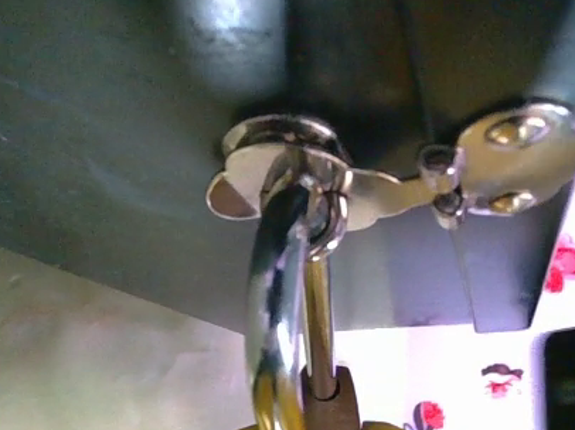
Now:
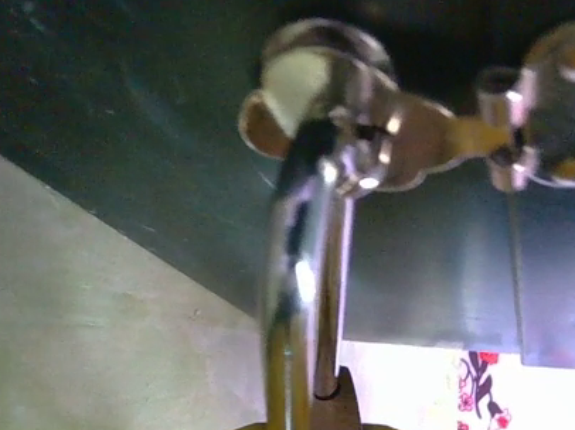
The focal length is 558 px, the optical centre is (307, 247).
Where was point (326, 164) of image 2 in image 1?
moved
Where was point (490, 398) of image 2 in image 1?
out of view
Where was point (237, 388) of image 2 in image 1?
out of view
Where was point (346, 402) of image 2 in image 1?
on the gripper
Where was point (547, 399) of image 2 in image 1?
out of view
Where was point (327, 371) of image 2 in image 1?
on the gripper
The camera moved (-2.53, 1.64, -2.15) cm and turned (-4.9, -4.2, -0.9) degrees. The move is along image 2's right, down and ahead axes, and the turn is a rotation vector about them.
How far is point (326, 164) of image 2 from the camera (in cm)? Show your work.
Same point in image 1: it moved, so can't triangulate
Depth ≈ 4.8 cm
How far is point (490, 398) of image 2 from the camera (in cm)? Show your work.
Same point in image 1: out of view, so can't triangulate
Depth ≈ 62.3 cm
